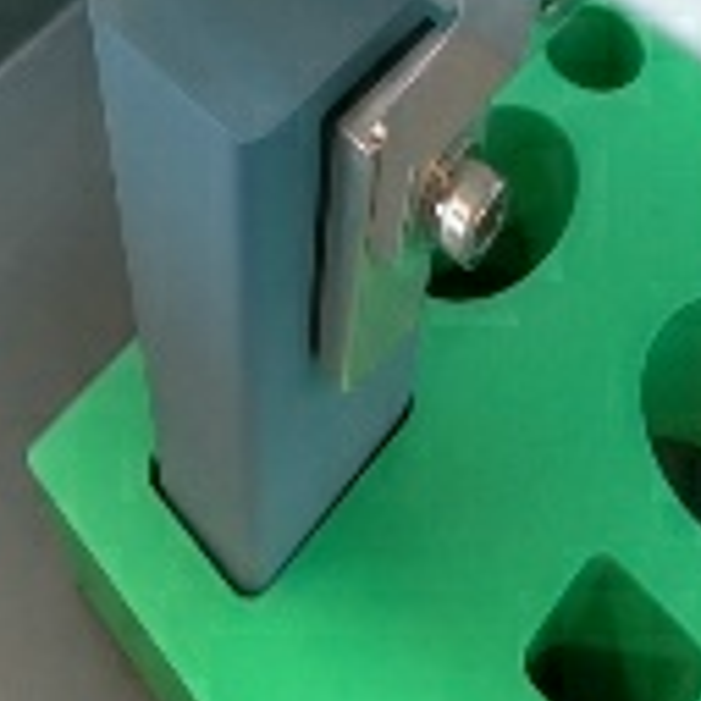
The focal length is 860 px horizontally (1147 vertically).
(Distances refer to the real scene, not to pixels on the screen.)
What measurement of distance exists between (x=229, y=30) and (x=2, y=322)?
0.563 feet

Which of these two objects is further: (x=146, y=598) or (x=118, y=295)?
(x=118, y=295)

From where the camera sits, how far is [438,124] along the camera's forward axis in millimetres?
114

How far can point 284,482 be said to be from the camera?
0.15m

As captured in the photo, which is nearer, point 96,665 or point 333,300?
point 333,300

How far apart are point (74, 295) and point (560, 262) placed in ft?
0.47

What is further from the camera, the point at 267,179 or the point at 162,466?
the point at 162,466

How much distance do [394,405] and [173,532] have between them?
0.05m

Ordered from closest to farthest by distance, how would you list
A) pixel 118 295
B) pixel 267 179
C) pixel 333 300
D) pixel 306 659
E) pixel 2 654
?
1. pixel 267 179
2. pixel 333 300
3. pixel 306 659
4. pixel 2 654
5. pixel 118 295

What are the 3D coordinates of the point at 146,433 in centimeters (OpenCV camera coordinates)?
(-4.5, 1.4, 18.5)

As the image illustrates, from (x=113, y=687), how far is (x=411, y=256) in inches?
5.01

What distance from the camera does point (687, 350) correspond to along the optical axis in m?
0.22

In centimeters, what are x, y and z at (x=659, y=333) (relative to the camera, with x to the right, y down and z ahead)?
(6.9, -0.2, 20.6)

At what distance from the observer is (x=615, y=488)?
18.6 centimetres

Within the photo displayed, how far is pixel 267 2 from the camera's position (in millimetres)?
113

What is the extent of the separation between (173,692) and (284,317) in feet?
0.27

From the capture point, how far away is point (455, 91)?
0.374ft

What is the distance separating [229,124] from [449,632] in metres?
0.10

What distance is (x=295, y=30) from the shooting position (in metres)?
0.11

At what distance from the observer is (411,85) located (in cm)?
11.0

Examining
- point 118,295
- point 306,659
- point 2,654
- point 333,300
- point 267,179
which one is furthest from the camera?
point 118,295

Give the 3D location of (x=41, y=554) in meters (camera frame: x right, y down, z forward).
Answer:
(-0.083, 0.041, 0.222)

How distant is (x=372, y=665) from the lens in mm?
166
